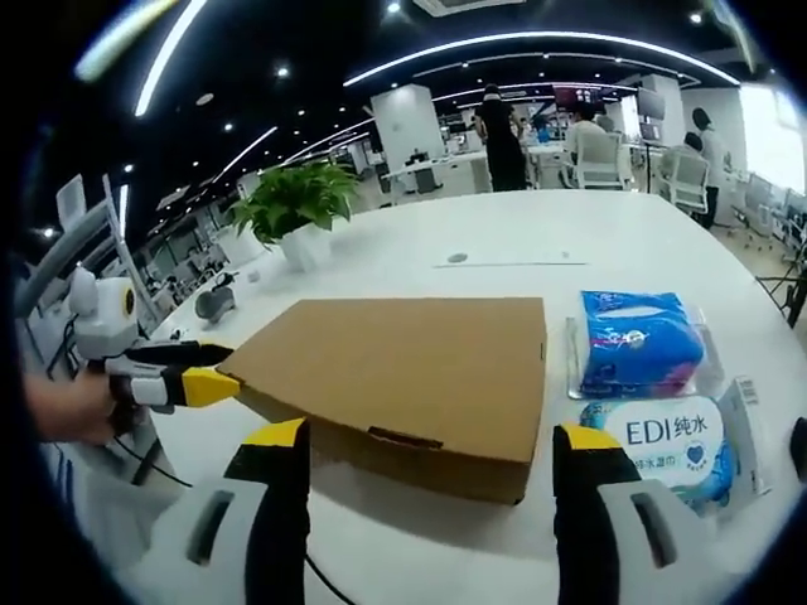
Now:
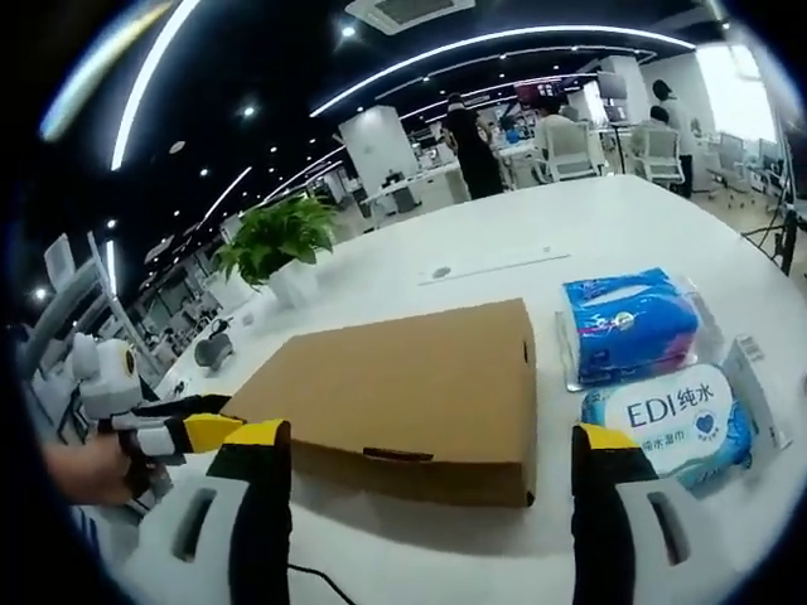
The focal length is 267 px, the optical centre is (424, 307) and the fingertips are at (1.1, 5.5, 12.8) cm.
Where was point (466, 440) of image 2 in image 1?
[475, 431]
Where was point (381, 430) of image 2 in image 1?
[388, 409]
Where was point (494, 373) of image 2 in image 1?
[510, 368]
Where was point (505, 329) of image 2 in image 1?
[523, 326]
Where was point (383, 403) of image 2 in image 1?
[394, 383]
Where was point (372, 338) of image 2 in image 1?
[387, 314]
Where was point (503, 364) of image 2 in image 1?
[520, 363]
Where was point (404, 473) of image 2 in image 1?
[406, 456]
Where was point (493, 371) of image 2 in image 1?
[509, 366]
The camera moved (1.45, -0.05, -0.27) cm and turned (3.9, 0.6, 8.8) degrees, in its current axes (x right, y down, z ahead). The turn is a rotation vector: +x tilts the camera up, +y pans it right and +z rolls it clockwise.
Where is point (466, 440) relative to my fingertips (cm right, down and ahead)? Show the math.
In image 1: (475, 431)
Lens distortion: too large to triangulate
Estimated depth ≈ 12.2 cm
Right of the camera ≈ 2.1 cm
Down from the camera ≈ 6.8 cm
Offset = (right, down, depth) − fingertips = (2.1, 6.8, 12.2) − (1.1, 5.5, 12.8) = (1.0, 1.3, -0.6) cm
Between the fingers? maybe
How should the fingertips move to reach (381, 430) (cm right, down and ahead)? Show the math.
In image 1: (388, 409)
Lens distortion: too large to triangulate
Estimated depth ≈ 14.6 cm
Right of the camera ≈ -2.6 cm
Down from the camera ≈ 7.4 cm
Offset = (right, down, depth) − fingertips = (-2.6, 7.4, 14.6) − (1.1, 5.5, 12.8) = (-3.7, 1.9, 1.8) cm
Between the fingers? no
